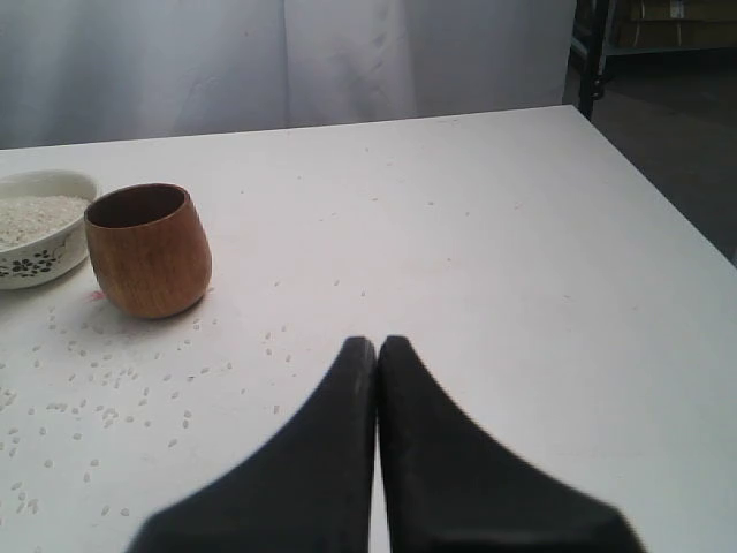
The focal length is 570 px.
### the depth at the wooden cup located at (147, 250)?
about 34.6 cm

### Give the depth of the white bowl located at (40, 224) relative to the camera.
about 43.1 cm

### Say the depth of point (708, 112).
about 231.3 cm

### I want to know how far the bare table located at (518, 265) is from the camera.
about 43.6 cm

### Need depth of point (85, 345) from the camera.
about 38.5 cm

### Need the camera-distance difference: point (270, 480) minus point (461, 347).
about -30.0 cm

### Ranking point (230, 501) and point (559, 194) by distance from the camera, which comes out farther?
point (559, 194)

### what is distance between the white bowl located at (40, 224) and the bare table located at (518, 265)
about 36.3 cm

